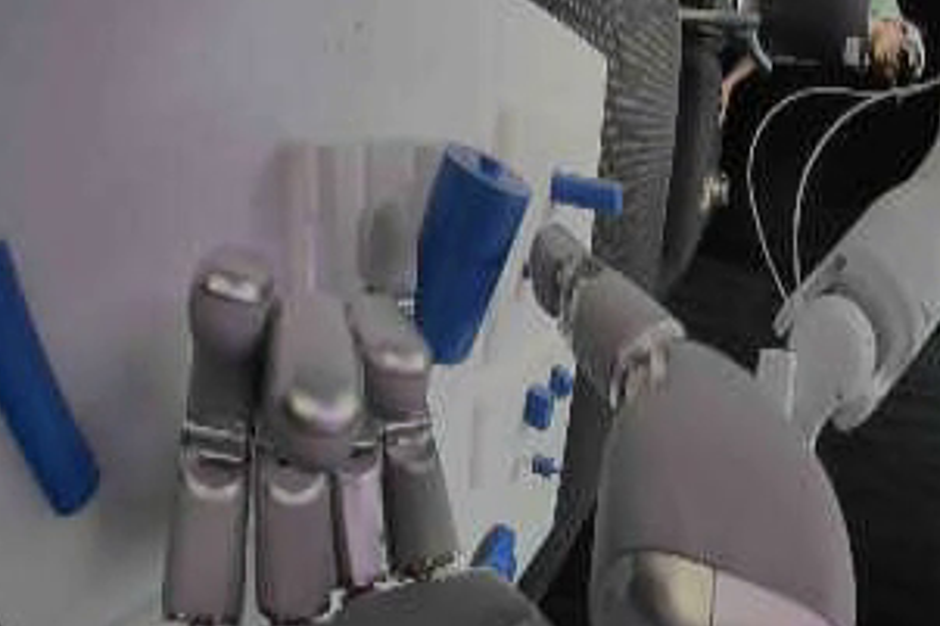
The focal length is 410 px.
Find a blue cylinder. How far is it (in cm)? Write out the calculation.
Pixel: (474, 207)
Edges: (418, 242), (500, 272)
Apparent size = √((500 - 418)² + (272 - 242)²) = 87 px
True size ≈ 3.0 cm
Depth = focal length × true size / apparent size = 410 × 3.0 / 87 = 14.1 cm
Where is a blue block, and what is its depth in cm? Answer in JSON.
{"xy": [574, 191], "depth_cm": 23.1}
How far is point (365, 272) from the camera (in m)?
0.148
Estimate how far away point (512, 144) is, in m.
0.208
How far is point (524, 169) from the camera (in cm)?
22.2
